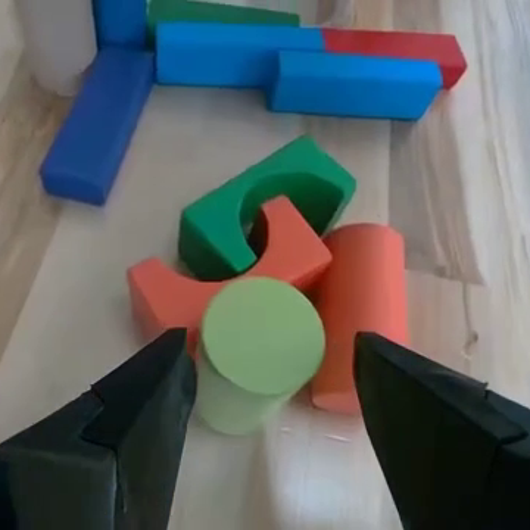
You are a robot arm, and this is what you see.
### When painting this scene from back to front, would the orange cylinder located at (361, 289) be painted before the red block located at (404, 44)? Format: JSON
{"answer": "no"}

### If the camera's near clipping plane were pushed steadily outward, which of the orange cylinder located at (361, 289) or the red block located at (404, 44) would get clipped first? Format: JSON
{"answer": "the orange cylinder"}

